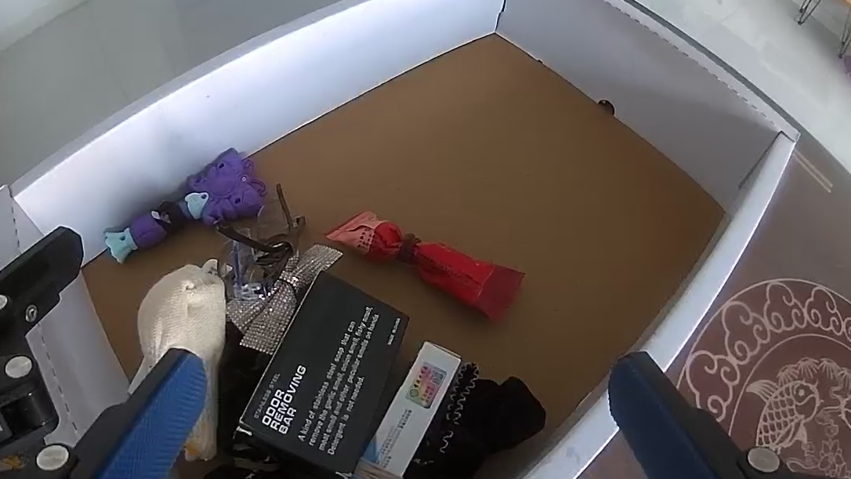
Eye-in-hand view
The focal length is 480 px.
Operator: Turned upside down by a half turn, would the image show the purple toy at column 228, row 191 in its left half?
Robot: No
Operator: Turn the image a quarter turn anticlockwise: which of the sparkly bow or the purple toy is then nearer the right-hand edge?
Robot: The sparkly bow
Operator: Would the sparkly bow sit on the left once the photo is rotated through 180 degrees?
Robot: No
